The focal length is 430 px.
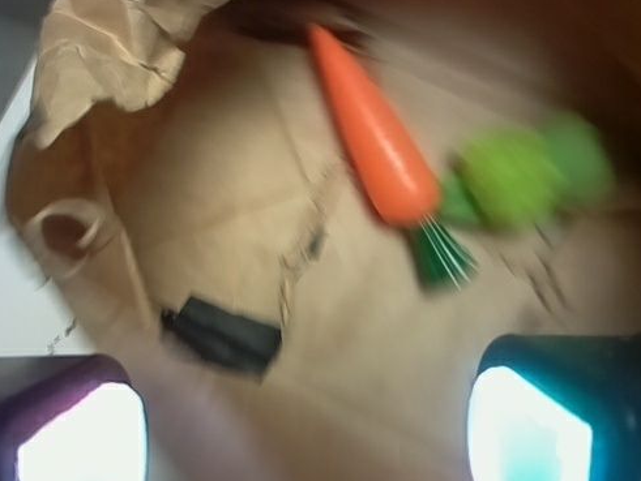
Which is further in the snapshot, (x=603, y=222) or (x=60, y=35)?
(x=603, y=222)

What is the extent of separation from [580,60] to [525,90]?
27 mm

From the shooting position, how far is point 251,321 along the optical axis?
19.5 centimetres

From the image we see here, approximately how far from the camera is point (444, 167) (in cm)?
20.8

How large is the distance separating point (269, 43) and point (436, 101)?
0.09 m

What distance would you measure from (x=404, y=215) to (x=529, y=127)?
8.1 cm

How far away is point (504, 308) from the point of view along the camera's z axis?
8.00 inches

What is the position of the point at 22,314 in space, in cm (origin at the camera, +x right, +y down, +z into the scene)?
(-14.3, 3.6, 19.2)

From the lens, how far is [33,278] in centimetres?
19.5

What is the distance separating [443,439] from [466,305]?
61 millimetres

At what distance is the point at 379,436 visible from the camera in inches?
7.65

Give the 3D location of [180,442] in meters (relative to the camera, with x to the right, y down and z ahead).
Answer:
(-0.062, 0.091, 0.187)

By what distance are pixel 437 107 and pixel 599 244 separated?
10.0 centimetres

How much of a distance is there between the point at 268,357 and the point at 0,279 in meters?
0.14

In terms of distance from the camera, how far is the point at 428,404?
197 mm

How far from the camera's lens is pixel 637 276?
20.2 cm

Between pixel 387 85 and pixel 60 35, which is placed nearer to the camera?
pixel 60 35

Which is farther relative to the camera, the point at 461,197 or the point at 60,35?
the point at 461,197

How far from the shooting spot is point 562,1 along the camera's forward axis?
6.85 inches

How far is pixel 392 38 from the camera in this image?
8.21 inches

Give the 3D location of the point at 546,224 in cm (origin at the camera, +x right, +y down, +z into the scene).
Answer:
(10.6, -0.7, 20.6)
